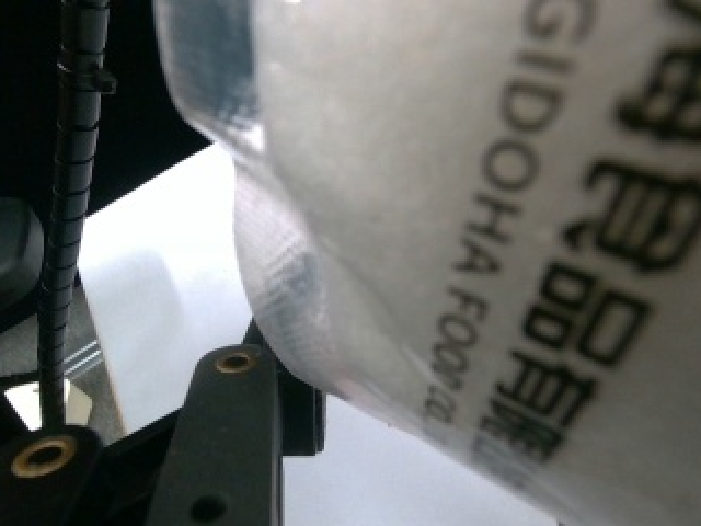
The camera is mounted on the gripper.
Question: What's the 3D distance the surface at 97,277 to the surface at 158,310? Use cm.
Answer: 7.4 cm

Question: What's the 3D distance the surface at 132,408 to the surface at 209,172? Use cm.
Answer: 19.8 cm

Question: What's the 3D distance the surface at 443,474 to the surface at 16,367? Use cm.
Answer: 144.8 cm

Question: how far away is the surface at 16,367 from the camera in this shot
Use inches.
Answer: 50.3 in

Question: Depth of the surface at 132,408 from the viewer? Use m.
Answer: 0.259 m

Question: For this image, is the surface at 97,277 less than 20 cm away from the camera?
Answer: no

